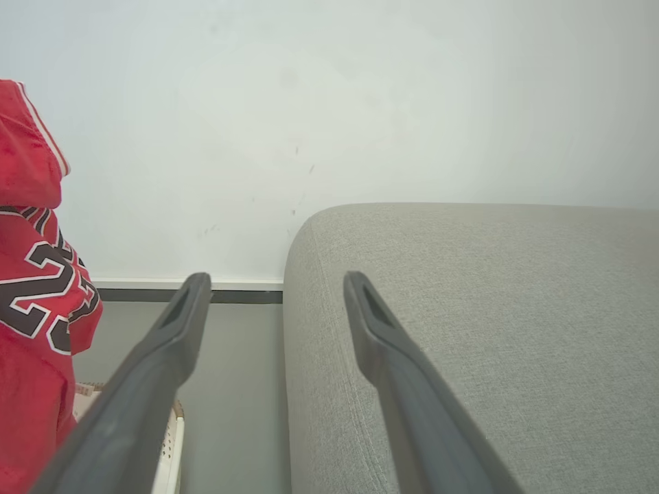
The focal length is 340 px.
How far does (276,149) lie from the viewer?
681mm

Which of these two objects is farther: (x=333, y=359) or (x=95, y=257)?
(x=95, y=257)

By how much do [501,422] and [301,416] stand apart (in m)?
0.189

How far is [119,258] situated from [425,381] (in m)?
0.858

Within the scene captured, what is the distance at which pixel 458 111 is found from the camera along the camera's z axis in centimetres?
68.6

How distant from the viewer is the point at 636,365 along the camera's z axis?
28.3cm

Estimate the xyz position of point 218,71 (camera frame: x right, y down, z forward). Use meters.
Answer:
(-0.200, -0.319, 0.606)

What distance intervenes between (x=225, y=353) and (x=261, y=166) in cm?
41.1

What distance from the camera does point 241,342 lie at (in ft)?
2.417

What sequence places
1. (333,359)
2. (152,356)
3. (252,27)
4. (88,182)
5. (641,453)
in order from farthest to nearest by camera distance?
1. (88,182)
2. (252,27)
3. (333,359)
4. (641,453)
5. (152,356)

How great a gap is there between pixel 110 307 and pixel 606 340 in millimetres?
922

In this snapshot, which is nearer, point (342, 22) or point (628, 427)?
point (628, 427)

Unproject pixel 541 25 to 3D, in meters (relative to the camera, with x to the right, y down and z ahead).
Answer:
(0.365, -0.382, 0.629)

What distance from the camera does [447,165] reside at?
0.733 m

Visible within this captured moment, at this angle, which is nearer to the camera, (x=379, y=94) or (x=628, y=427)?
(x=628, y=427)

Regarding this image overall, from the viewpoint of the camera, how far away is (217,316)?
0.798 meters

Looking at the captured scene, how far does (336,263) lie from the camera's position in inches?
17.04

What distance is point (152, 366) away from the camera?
6.9 centimetres

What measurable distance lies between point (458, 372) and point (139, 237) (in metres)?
0.720

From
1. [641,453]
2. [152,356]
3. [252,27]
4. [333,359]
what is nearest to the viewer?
[152,356]

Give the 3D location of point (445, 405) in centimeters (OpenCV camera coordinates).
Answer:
(2.3, 3.1, 6.6)

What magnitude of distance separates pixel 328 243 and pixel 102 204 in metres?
0.545

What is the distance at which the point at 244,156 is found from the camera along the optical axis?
680 mm
